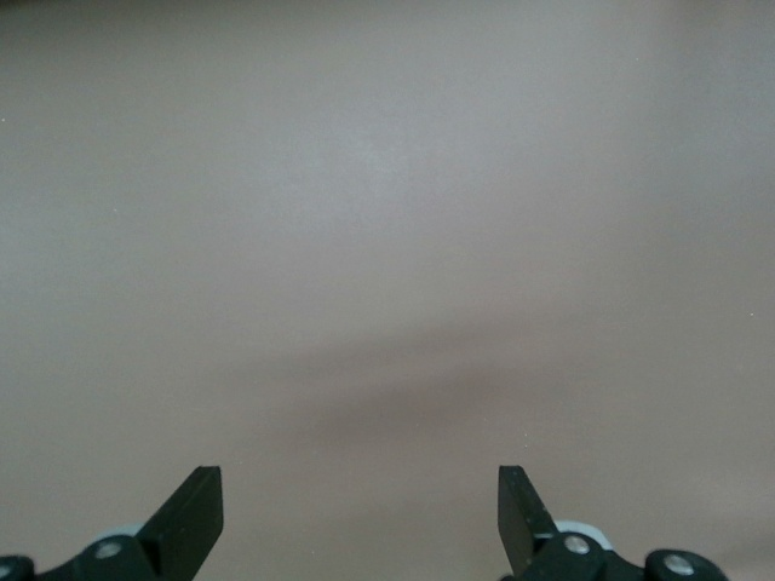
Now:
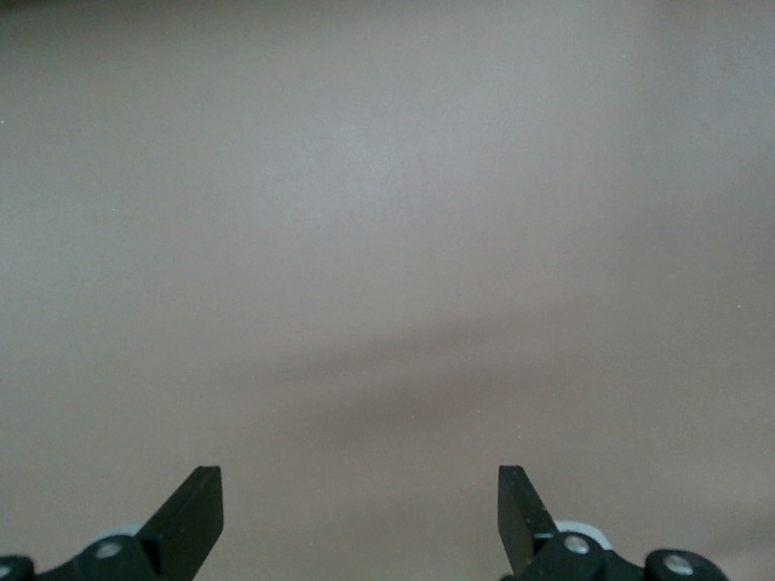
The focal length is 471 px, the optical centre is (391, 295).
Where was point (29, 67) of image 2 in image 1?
[31, 64]
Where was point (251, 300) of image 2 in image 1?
[254, 304]
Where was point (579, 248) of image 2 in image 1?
[589, 254]
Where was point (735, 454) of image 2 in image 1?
[746, 465]
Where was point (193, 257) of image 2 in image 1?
[196, 259]
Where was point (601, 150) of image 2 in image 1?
[613, 154]
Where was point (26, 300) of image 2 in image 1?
[25, 302]
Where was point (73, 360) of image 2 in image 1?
[72, 363]
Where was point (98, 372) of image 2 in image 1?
[98, 375]
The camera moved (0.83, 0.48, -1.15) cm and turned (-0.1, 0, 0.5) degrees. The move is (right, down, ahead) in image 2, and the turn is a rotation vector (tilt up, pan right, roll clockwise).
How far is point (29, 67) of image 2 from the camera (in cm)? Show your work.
Match in image 1: (31, 64)
Lens distortion: small
Corrected for the turn = (31, 64) rotated by (0.1, 0, -0.5) degrees = (29, 66)
Disparity in y = 66 − 67 = -1 px, too small to triangulate
Estimated depth ≈ 57.9 cm
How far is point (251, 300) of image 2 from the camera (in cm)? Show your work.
Match in image 1: (254, 304)
Lens distortion: small
Corrected for the turn = (254, 304) rotated by (0.1, 0, -0.5) degrees = (254, 304)
Disparity in y = 304 − 300 = 4 px, too small to triangulate
Estimated depth ≈ 62.7 cm
